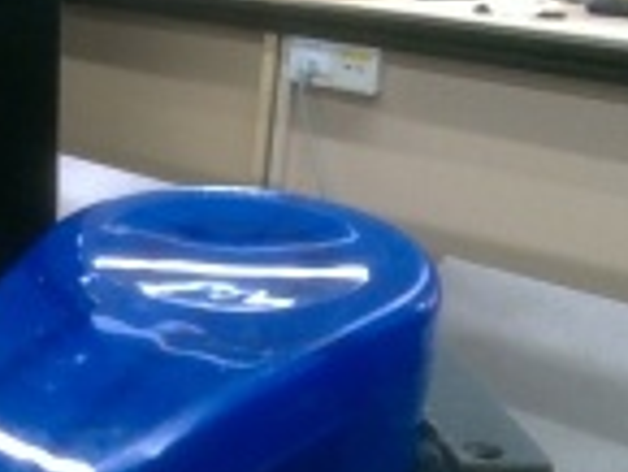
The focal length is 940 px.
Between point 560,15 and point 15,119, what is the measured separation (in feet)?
3.038

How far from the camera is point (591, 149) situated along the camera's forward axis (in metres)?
1.667

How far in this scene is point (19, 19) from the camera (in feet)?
4.753

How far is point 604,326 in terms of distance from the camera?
2.435m

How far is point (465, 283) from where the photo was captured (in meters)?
2.579

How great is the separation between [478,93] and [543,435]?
2.255 feet

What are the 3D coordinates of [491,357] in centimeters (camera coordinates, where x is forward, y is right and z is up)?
(220.9, 38.0, -27.4)

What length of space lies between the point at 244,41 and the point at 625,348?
1.148m

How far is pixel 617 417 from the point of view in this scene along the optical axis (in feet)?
6.668

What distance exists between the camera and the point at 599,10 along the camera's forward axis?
5.845 ft

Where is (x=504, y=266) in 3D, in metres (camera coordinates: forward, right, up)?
(1.799, 0.328, -0.059)

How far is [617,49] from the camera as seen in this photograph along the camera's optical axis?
1.129 metres

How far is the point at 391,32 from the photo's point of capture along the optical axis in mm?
1204

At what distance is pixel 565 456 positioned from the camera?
187.0cm

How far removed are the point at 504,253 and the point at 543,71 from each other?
2.258 feet

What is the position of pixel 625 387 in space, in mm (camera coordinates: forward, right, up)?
(2155, 641, -327)
